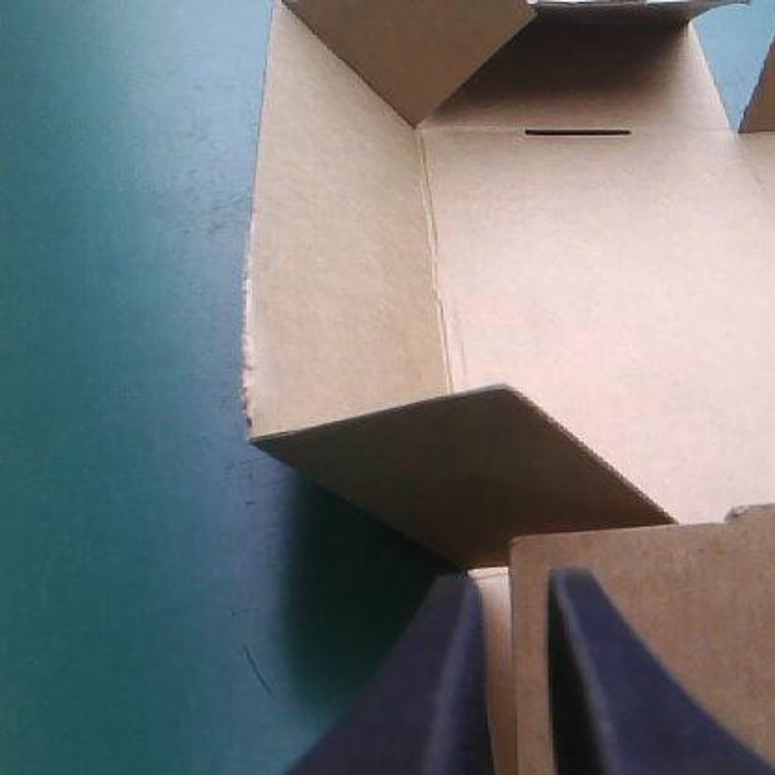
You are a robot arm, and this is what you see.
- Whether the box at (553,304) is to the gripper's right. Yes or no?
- yes
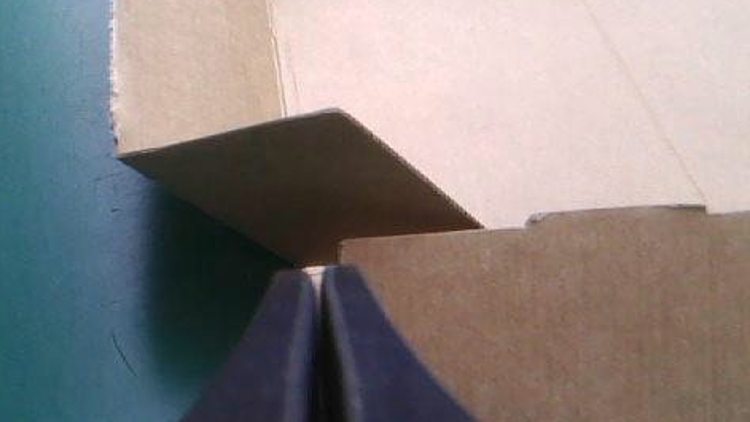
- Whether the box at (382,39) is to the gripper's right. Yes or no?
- yes
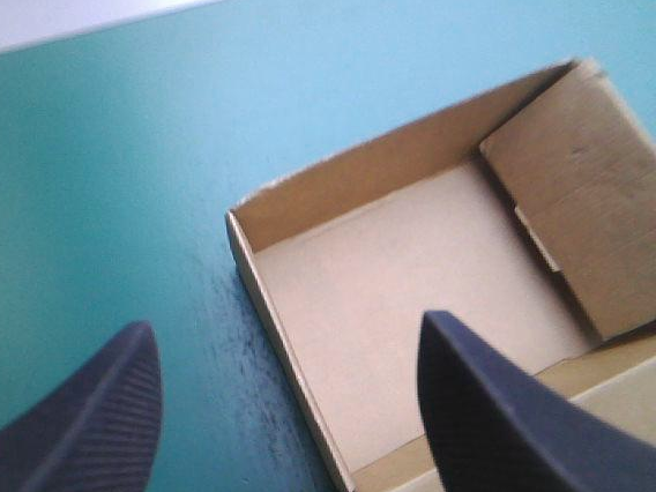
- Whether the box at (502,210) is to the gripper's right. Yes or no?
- yes
